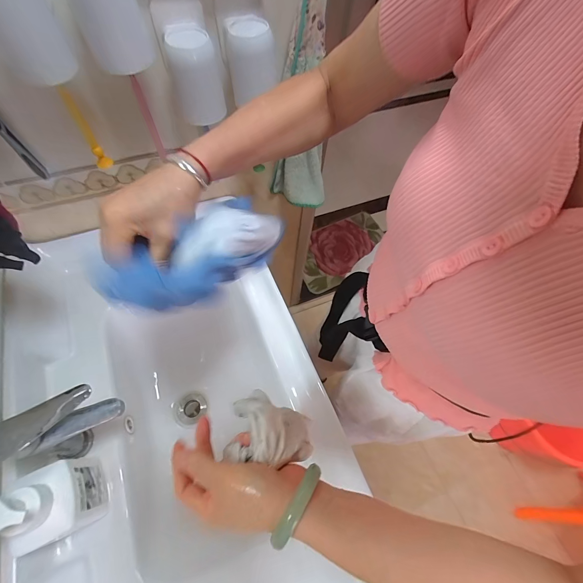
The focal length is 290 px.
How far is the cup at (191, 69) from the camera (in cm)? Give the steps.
Edge pixels: (183, 25), (208, 126)
Actual size ≈ 15.1 cm
Size in the image = √((208 - 183)² + (126 - 25)²) = 104 px
Depth = focal length · actual size / size in the image = 290 · 15.1 / 104 = 42.1 cm
